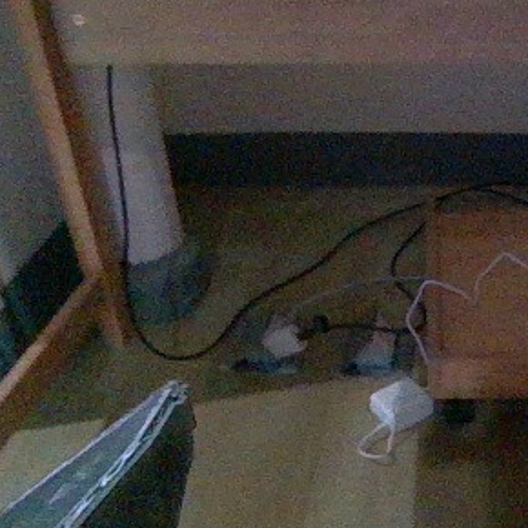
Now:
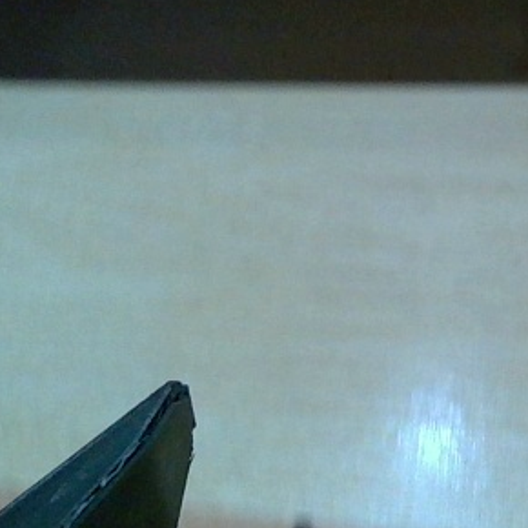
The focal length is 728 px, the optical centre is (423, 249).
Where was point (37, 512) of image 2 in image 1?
on the gripper
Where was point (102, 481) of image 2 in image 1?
on the gripper
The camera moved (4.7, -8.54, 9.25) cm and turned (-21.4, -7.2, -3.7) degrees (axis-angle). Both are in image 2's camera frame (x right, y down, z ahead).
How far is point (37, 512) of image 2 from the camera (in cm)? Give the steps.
Same point in image 1: it moves with the camera, so can't triangulate
Estimated depth ≈ 7.3 cm
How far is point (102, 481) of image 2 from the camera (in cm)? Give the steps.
Same point in image 1: it moves with the camera, so can't triangulate
Estimated depth ≈ 7.8 cm
